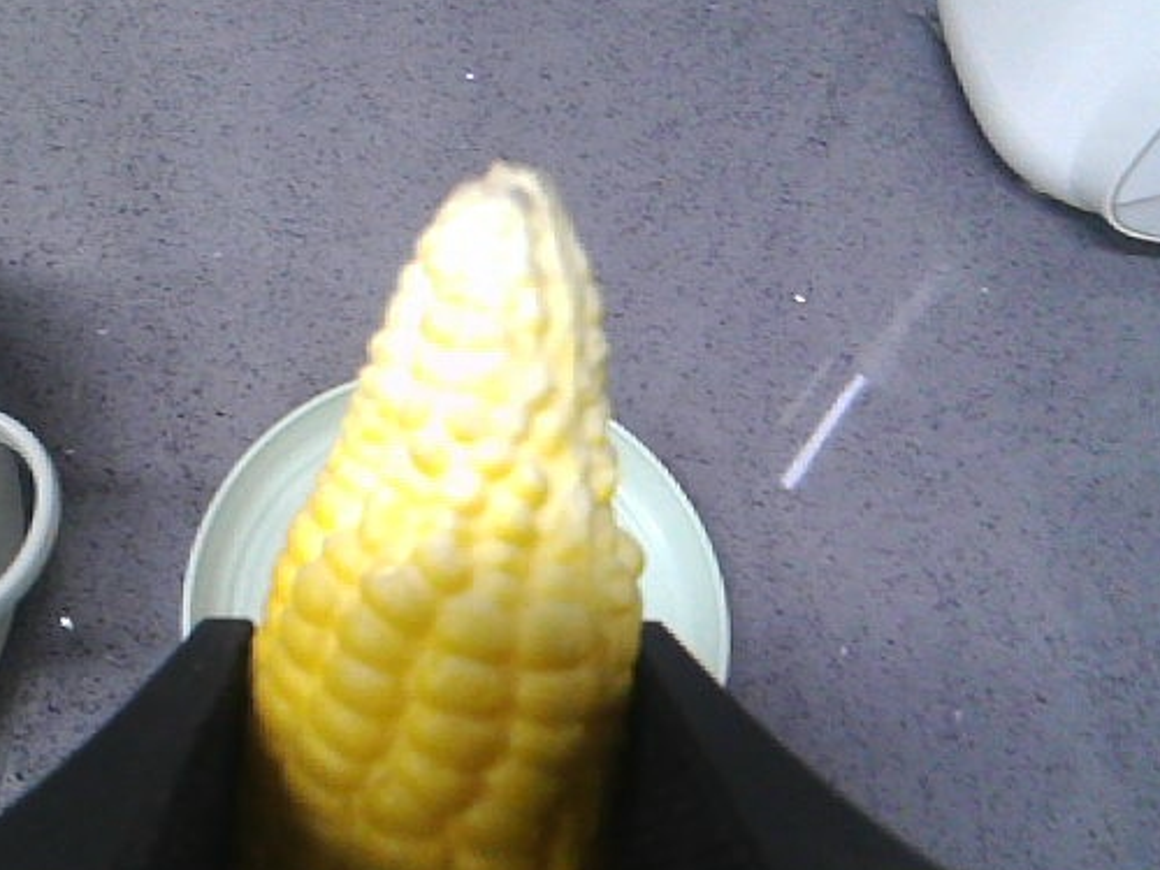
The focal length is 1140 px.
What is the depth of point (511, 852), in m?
0.098
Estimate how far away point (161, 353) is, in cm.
46.2
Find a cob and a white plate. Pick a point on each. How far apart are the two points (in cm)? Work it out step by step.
Cob: at (444, 650), depth ≈ 9.4 cm
White plate: at (263, 490), depth ≈ 42.5 cm
Offset across the image ≈ 6.5 cm
Depth offset = 42.5 - 9.4 = 33.1 cm
Total distance = √(offset across the image² + depth offset²) = √(6.5² + 33.1²) = 33.7 cm
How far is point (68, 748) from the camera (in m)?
0.392
